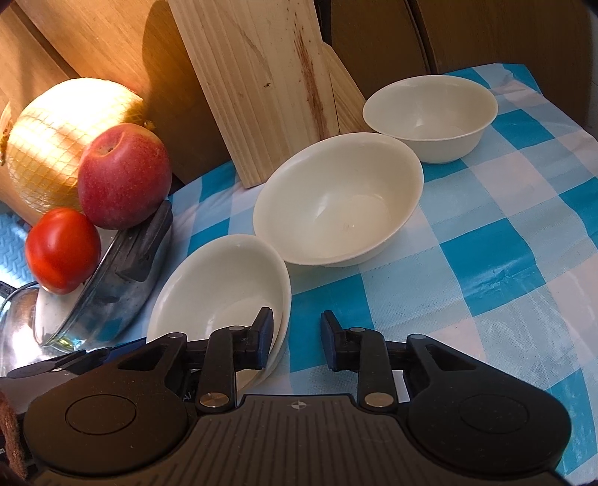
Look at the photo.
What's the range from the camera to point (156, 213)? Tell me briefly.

The depth of point (156, 213) is 0.197 metres.

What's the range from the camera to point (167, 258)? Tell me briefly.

The depth of point (167, 258) is 0.293 metres.

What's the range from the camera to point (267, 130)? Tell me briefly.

The depth of point (267, 130) is 0.243 metres.

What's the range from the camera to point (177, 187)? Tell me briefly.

The depth of point (177, 187) is 0.376 metres.

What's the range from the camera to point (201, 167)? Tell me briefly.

The depth of point (201, 167) is 0.356 metres.

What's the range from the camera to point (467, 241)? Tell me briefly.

The depth of point (467, 241) is 0.157 metres.

